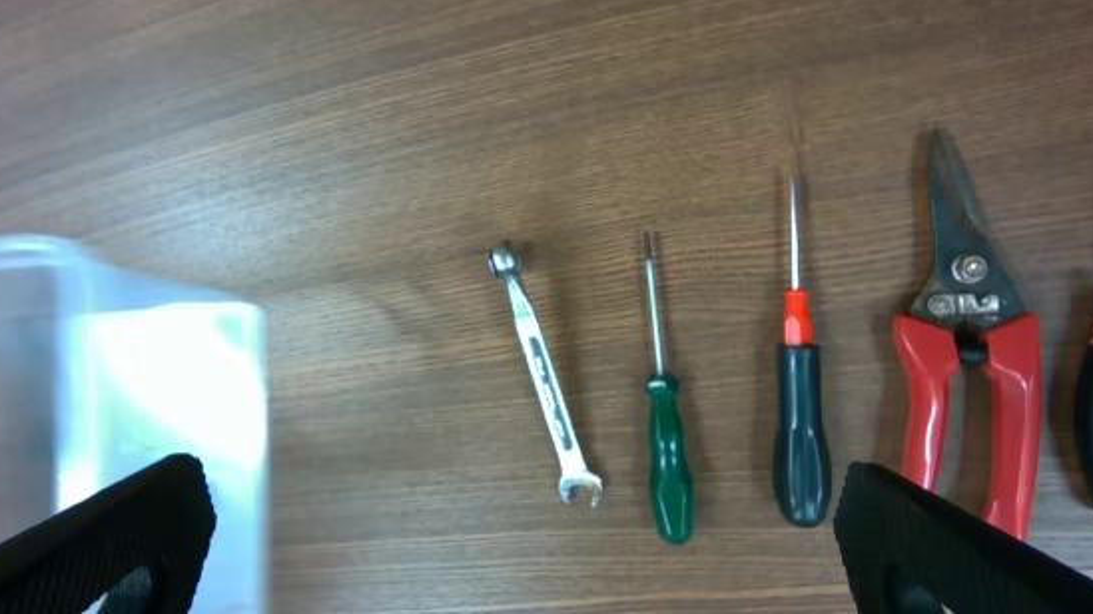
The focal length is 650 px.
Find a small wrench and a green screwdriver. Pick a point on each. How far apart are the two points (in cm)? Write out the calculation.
Small wrench: pixel (579, 477), depth ≈ 29.8 cm
Green screwdriver: pixel (673, 477), depth ≈ 27.9 cm
Gap across the image ≈ 3.9 cm
Depth gap = 29.8 - 27.9 = 1.9 cm
Distance = √(gap across the image² + depth gap²) = √(3.9² + 1.9²) = 4.3 cm
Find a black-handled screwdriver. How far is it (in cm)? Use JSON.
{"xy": [800, 461], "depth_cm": 26.5}
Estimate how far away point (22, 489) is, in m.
0.38
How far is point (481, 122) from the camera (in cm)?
32.0
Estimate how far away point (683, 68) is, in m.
0.30
